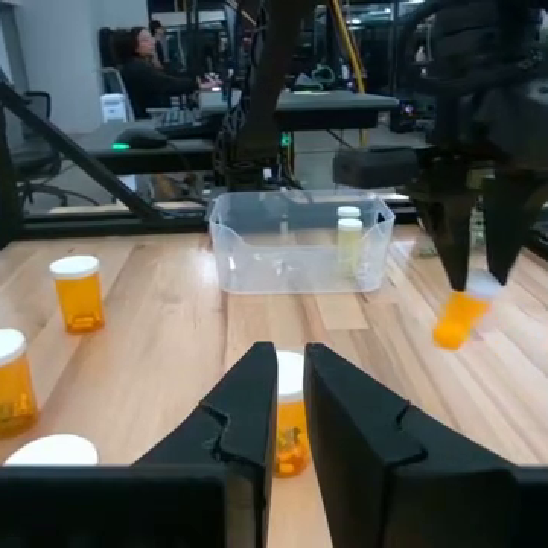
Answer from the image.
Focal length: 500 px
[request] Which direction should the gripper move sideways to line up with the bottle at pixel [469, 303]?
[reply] Right
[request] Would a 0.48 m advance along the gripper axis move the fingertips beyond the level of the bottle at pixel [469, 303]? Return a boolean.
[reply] True
